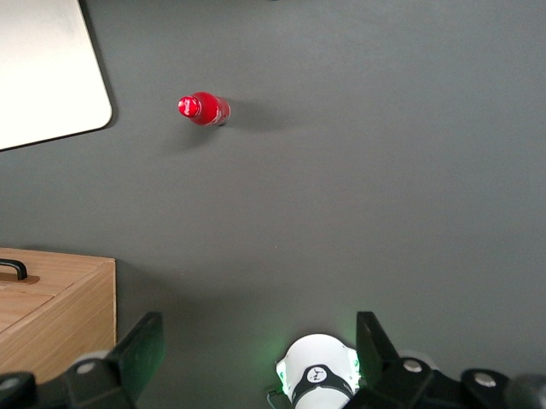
Report the point-to-point distance between the white tray at [43, 69] and the handle at [21, 270]. Report lengths in inches. Answer: 14.8in.
Estimate depth: the surface at [246, 196]. Report lengths in inches. Answer: 26.3in.
quick q: the surface at [397, 362] under 1.7in from the cam? Answer yes or no. Answer: No.
